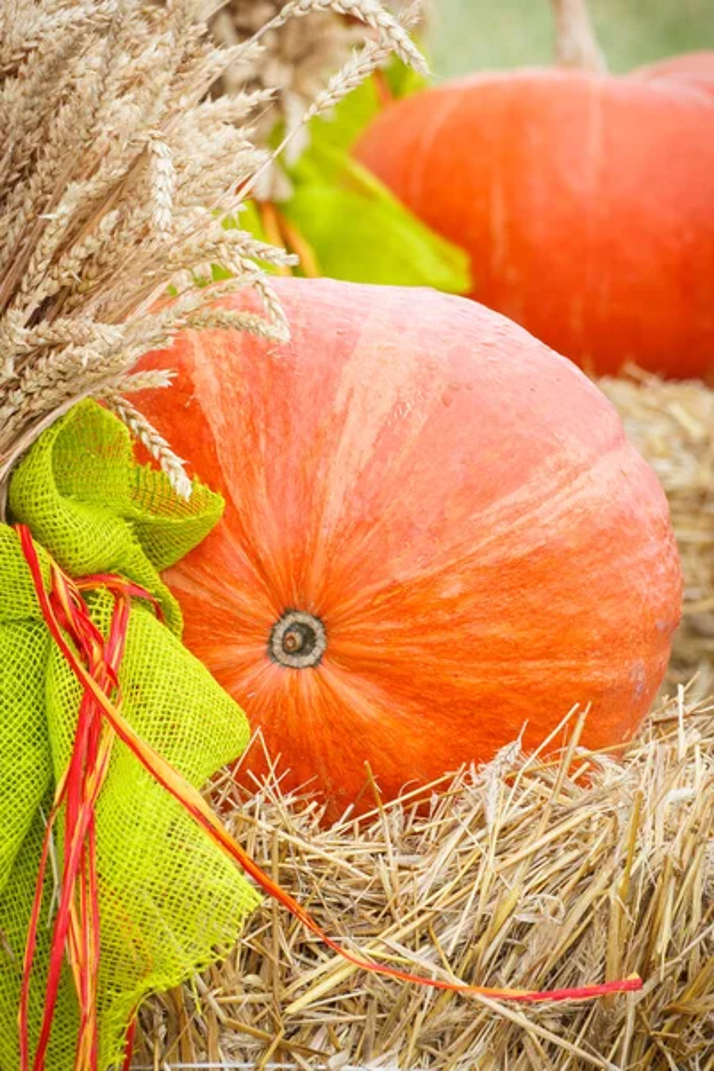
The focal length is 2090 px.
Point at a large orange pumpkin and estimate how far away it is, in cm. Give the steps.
Position in the image: (413, 536)
Edge pixels: (188, 332), (627, 734)
Size in the image = sqrt((627 - 188)**2 + (734 - 332)**2) = 595 px
True size ~ 40.0 cm
Distance from the camera = focal length * true size / size in the image = 2090 * 40.0 / 595 = 140.5 cm
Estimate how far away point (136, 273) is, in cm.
126.7
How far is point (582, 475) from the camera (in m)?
1.432
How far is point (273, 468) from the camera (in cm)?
139.3
